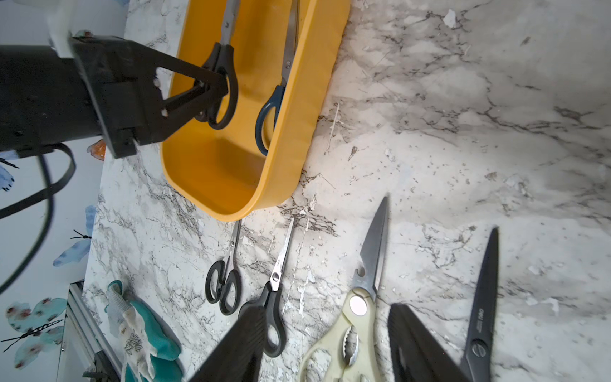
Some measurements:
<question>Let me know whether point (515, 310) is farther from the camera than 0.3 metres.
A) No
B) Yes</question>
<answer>A</answer>
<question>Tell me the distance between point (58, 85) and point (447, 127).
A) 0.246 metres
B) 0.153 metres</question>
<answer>A</answer>
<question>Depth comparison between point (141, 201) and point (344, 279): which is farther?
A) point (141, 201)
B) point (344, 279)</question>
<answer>A</answer>
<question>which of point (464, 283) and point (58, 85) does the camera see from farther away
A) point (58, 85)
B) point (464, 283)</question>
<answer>B</answer>
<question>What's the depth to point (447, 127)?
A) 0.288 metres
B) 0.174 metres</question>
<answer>B</answer>
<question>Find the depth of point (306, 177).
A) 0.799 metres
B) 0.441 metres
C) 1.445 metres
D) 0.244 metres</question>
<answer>D</answer>
